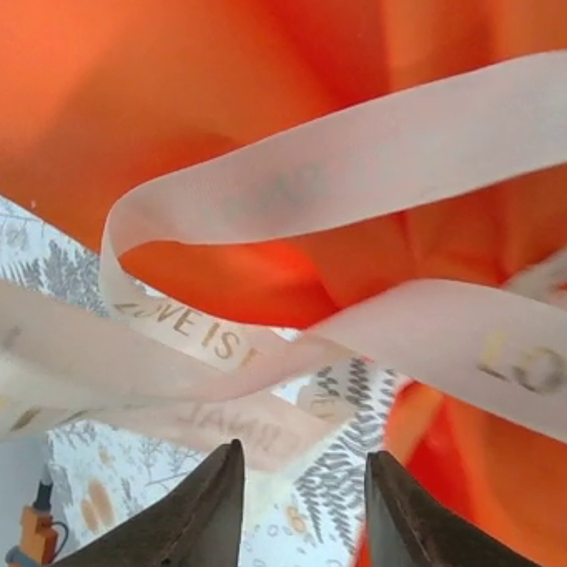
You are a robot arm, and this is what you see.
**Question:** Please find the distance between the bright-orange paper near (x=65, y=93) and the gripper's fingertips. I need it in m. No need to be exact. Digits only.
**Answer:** 0.10

